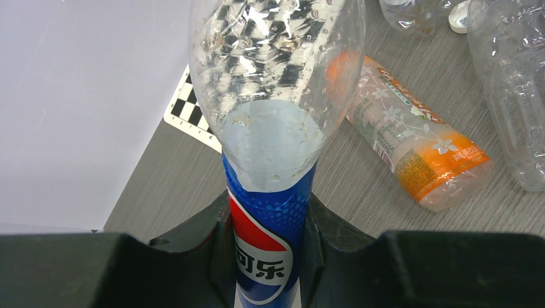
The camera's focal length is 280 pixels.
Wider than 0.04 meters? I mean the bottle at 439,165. Yes.
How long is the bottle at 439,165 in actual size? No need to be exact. 0.12 meters.
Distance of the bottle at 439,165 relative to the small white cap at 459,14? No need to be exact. 0.18 meters.
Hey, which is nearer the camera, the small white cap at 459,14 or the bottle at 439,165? The bottle.
